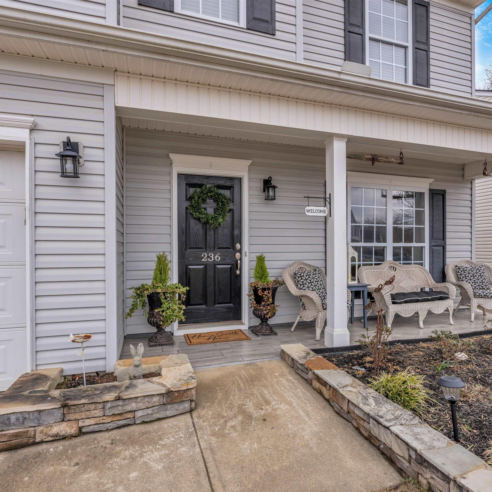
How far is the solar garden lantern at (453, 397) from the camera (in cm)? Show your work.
Opposite edges: (439, 377), (459, 441)
Physical size ≈ 38.8 cm
Size in pixels = √((459 − 439)² + (441 − 377)²) = 67 px
Focal length ≈ 330 px
Depth = focal length × physical size ÷ size in pixels = 330 × 38.8 ÷ 67 = 191.1 cm
